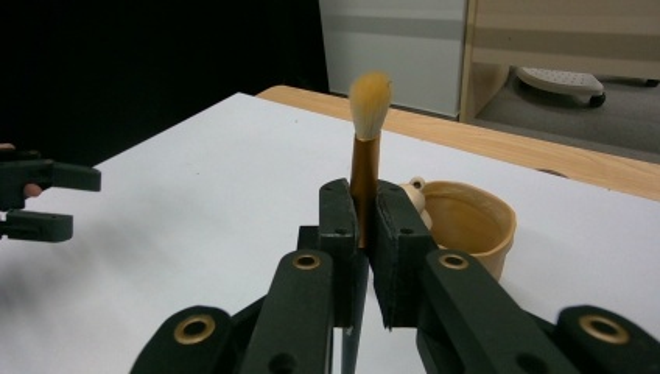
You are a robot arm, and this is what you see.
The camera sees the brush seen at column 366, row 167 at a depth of 0.09m.
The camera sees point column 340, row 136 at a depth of 0.48m.
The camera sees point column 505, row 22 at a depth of 1.22m.
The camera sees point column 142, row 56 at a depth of 1.04m.
